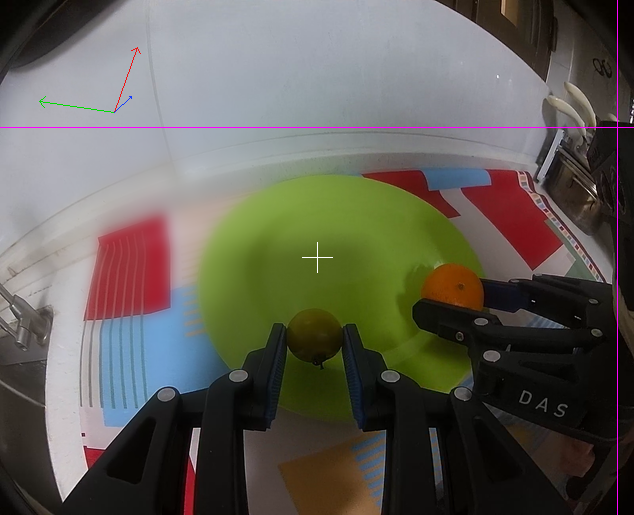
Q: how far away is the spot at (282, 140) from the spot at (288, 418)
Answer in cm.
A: roughly 23.0 centimetres
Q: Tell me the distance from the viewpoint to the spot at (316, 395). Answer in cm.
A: roughly 11.5 centimetres
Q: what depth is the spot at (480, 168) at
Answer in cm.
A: roughly 30.4 centimetres
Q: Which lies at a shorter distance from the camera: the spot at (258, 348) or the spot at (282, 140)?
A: the spot at (258, 348)
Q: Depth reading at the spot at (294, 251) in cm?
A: roughly 18.9 centimetres
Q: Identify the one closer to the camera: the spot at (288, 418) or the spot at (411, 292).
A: the spot at (288, 418)
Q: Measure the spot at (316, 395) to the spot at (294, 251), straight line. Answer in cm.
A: roughly 11.1 centimetres
